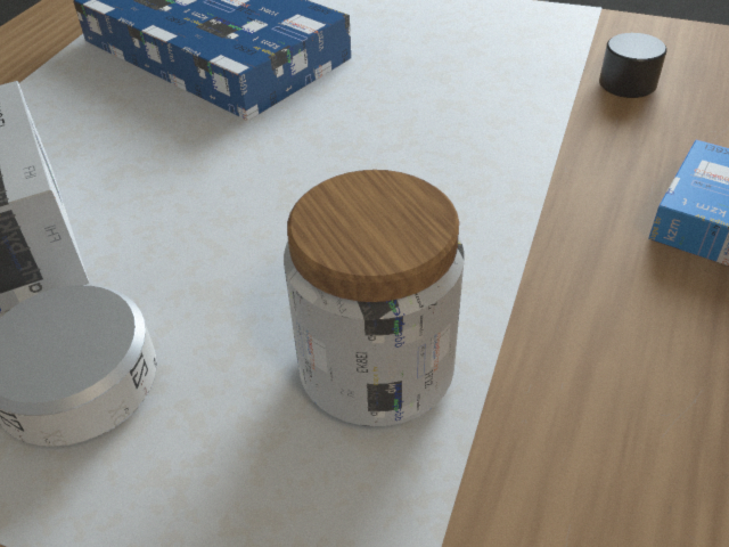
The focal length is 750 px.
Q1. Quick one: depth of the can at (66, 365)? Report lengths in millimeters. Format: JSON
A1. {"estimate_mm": 356}

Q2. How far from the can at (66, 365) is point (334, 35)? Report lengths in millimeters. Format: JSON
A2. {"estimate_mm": 361}

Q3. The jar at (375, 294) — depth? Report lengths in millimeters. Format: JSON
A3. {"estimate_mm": 302}

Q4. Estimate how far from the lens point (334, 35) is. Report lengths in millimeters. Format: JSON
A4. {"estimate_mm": 602}

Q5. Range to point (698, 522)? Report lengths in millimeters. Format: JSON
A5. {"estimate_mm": 330}

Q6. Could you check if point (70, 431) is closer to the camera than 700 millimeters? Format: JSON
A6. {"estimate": true}

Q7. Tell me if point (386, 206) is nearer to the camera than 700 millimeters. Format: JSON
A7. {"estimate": true}

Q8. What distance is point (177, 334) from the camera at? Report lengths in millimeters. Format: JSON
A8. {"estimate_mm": 415}

